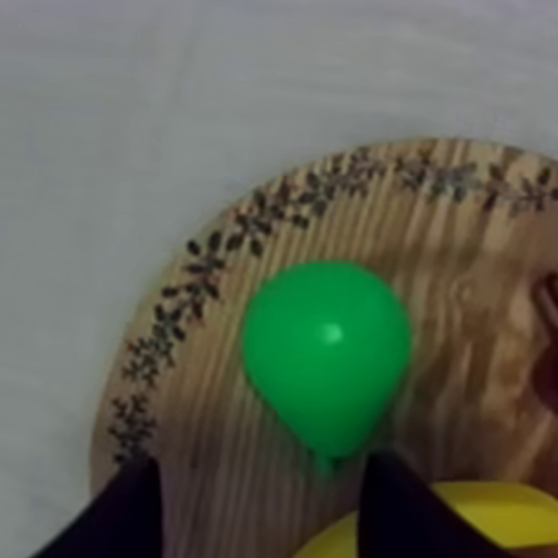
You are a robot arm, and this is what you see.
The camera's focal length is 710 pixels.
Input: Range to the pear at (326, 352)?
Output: around 10.8 inches
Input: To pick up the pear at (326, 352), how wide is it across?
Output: around 2.7 inches
